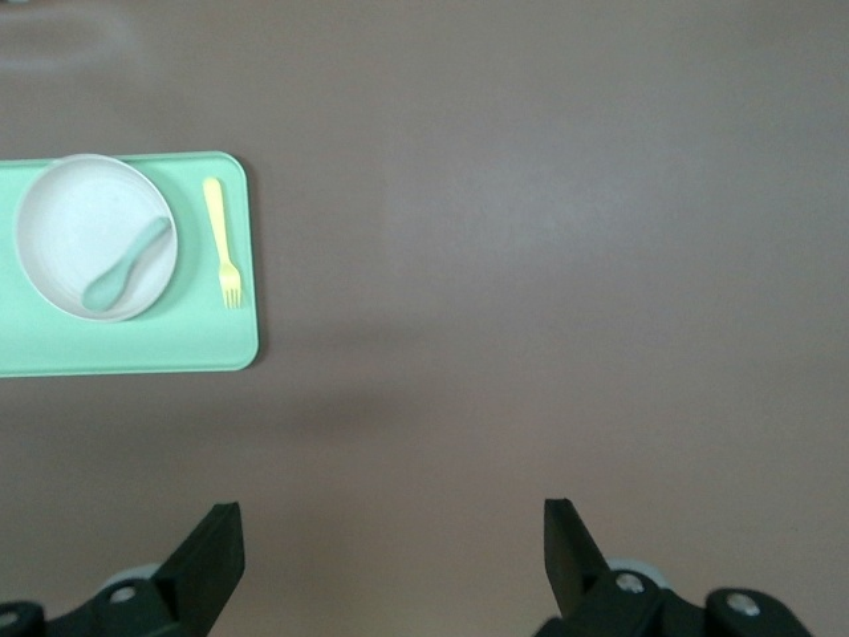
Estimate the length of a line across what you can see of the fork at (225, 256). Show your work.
True span ≈ 16.1 cm
Endpoints: (211, 176), (235, 308)
Span in pixels = √((235 − 211)² + (308 − 176)²) = 134 px
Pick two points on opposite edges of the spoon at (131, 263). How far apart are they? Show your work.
True span ≈ 15.1 cm
Endpoints: (88, 309), (170, 224)
Span in pixels = √((170 − 88)² + (309 − 224)²) = 118 px
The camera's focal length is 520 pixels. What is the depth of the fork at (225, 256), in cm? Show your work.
Distance = focal length × true span ÷ span in pixels = 520 × 16.1 ÷ 134 = 62.5 cm
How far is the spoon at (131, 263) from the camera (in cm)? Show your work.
Distance = focal length × true span ÷ span in pixels = 520 × 15.1 ÷ 118 = 66.5 cm
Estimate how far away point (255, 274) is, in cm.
63.5
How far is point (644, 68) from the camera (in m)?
0.590
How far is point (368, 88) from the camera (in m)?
0.604
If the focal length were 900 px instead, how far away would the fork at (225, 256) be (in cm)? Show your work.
Distance = focal length × true span ÷ span in pixels = 900 × 16.1 ÷ 134 = 108.1 cm
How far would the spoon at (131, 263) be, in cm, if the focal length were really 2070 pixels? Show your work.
Distance = focal length × true span ÷ span in pixels = 2070 × 15.1 ÷ 118 = 264.9 cm
